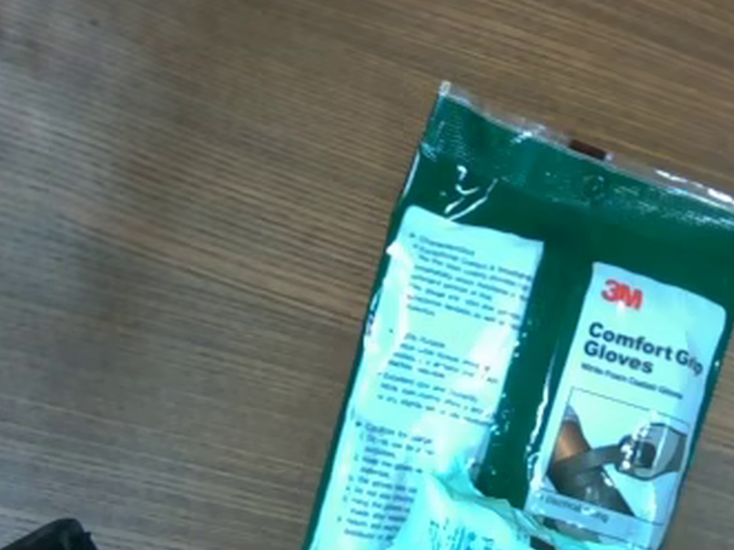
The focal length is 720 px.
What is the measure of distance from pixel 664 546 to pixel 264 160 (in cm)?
20.5

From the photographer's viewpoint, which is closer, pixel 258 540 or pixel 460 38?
pixel 258 540

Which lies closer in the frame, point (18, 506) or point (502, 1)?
point (18, 506)

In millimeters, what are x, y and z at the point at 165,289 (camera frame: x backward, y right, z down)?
(-259, -67, 5)

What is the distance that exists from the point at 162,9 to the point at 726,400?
9.98 inches

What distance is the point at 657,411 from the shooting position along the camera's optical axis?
0.803ft

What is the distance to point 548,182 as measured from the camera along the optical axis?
10.16 inches

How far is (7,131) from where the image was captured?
26.4 centimetres

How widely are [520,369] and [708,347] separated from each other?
2.92 inches

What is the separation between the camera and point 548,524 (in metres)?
0.245

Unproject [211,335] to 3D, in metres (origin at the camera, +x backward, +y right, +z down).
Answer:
(-0.258, -0.052, 0.021)

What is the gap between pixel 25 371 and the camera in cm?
25.5

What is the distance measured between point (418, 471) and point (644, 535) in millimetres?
83

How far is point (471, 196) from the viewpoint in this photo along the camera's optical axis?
0.841 feet

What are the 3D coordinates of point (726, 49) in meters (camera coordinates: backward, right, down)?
(-0.277, 0.145, -0.092)

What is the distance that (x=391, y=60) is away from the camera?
0.890 feet

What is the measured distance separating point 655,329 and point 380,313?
0.100 metres

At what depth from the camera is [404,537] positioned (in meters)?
0.229

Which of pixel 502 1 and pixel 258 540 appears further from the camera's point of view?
pixel 502 1

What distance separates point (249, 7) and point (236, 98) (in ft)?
0.112

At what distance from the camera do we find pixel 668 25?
27.7cm
